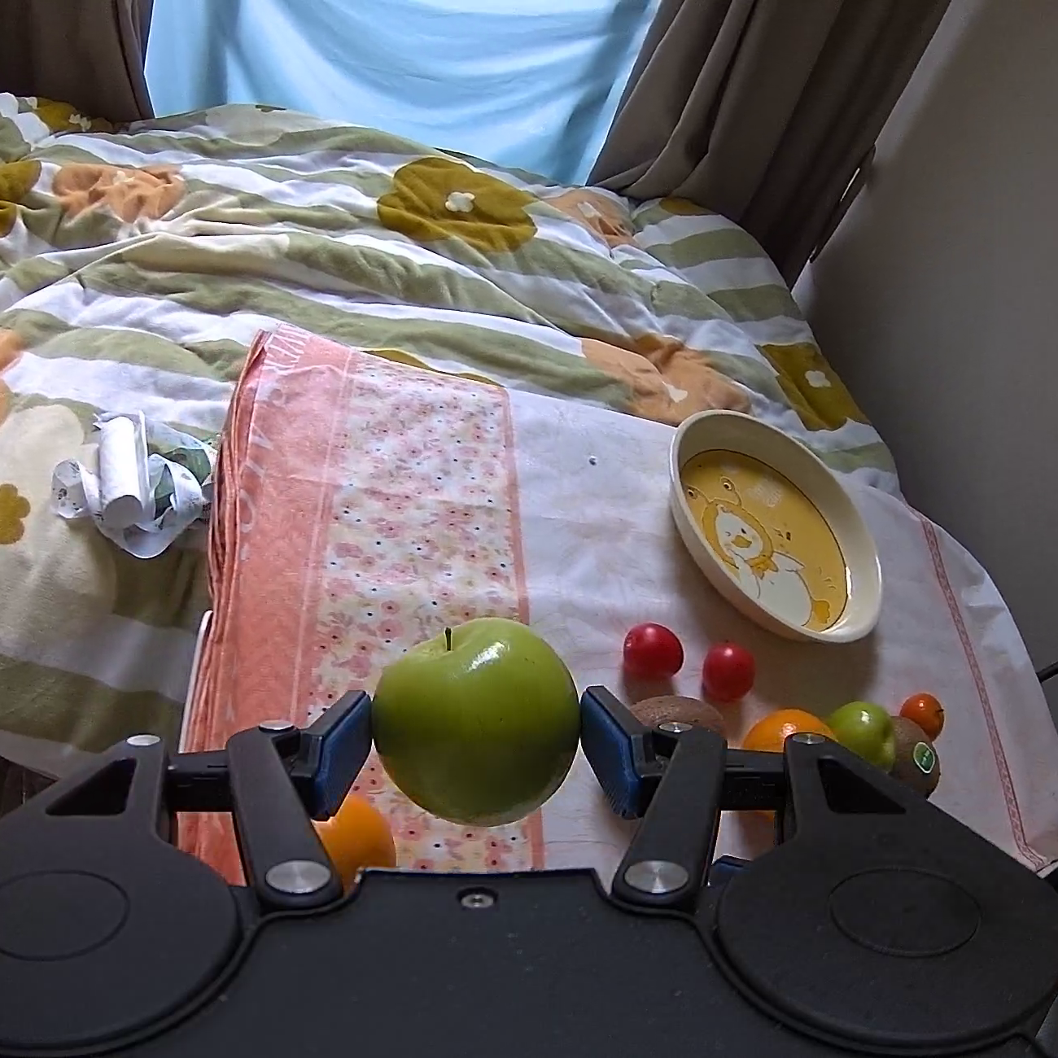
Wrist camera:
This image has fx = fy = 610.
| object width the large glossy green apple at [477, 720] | 2.0 in |
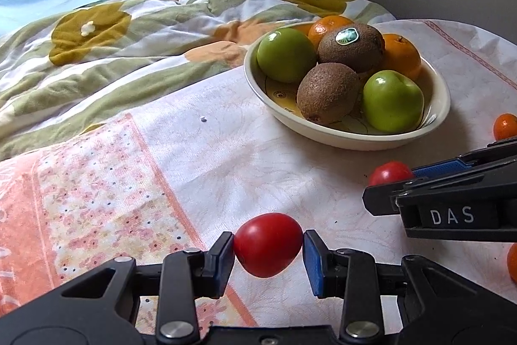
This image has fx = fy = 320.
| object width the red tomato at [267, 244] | 1.3 in |
